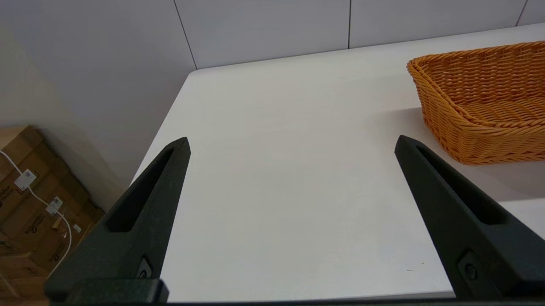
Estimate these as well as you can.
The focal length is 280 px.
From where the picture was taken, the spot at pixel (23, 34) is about 674 mm away.
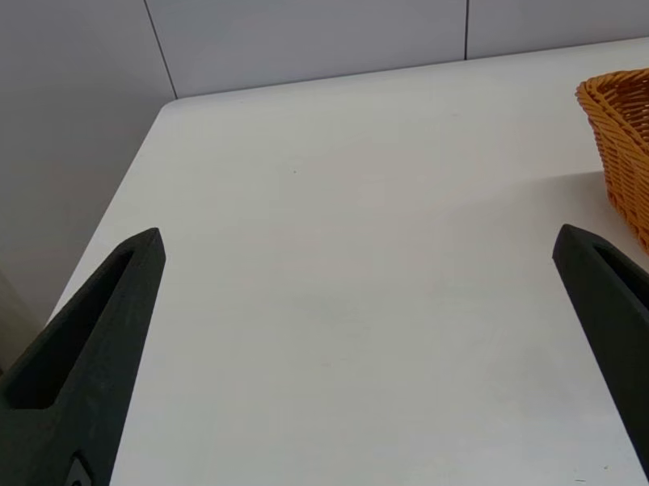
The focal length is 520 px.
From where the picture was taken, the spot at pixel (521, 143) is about 542 mm away.
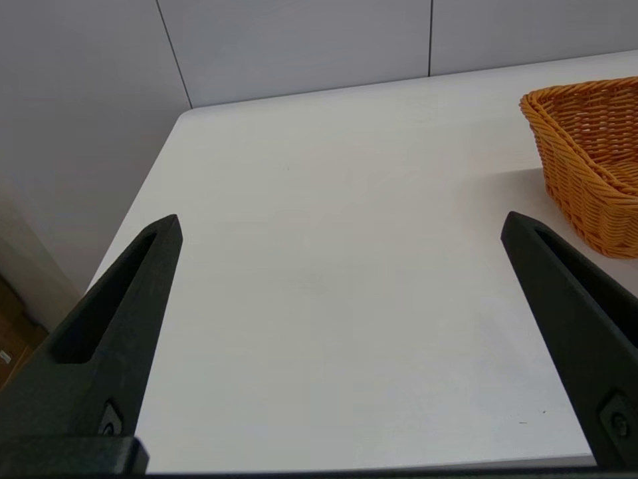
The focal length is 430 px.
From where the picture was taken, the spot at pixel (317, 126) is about 626 mm away.
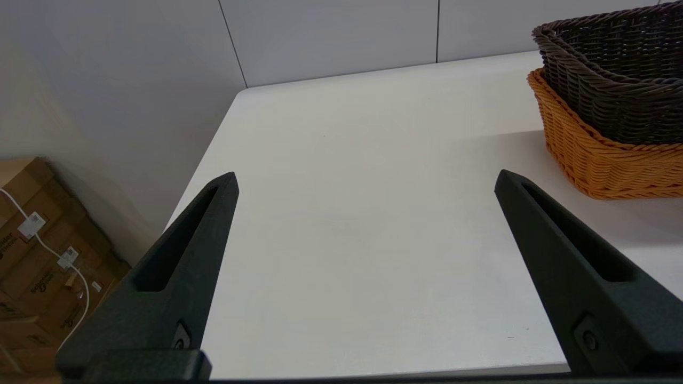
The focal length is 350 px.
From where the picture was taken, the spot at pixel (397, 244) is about 363 mm away.
